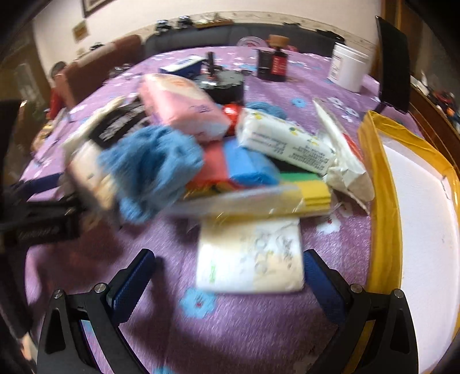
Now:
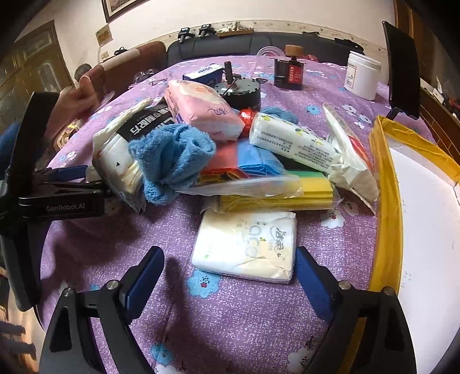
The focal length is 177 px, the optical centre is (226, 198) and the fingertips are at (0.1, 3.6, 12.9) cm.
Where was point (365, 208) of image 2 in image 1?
[359, 209]
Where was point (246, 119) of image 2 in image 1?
[231, 115]
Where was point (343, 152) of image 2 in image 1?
[337, 151]
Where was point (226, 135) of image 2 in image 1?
[210, 135]
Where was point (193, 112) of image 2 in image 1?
[173, 110]
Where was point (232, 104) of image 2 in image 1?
[215, 99]
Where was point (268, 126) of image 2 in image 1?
[260, 126]
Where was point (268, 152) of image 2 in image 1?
[260, 155]
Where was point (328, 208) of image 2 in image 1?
[325, 213]
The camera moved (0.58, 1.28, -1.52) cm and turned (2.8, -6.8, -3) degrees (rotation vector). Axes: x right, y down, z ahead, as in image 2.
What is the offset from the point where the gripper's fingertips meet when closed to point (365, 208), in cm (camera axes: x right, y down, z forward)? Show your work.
In image 1: (359, 209)
Lens distortion: significant, but it mostly cancels in the depth
Corrected for the turn = (359, 209) rotated by (-2.8, 6.8, 3) degrees = (395, 228)
Parallax in x = 395 - 365 = 30 px
Pixels from centre = 395 - 226 = 169 px
Depth = (focal length · move right - pixels from centre · move ahead) / parallax = (177 · 0.58 - 169 · (-1.52)) / 30 = (102.66 - (-256.88)) / 30 = 359.54 / 30 = 12.0 cm
Right of the camera ≈ 12.2 cm
Down from the camera ≈ 0.9 cm
From the fingertips = (right, down, depth) - fingertips = (12.2, 0.9, 12.0) - (0.1, 3.6, 12.9) = (12.1, -2.7, -0.9) cm
Between the fingers? no
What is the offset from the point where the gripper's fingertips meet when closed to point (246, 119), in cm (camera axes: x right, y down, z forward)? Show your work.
In image 1: (231, 115)
Lens distortion: too large to triangulate
Depth by eye ≈ 16.4 cm
Right of the camera ≈ 2.0 cm
Down from the camera ≈ -7.9 cm
From the fingertips = (right, down, depth) - fingertips = (2.0, -7.9, 16.4) - (0.1, 3.6, 12.9) = (1.9, -11.5, 3.5) cm
Between the fingers? no
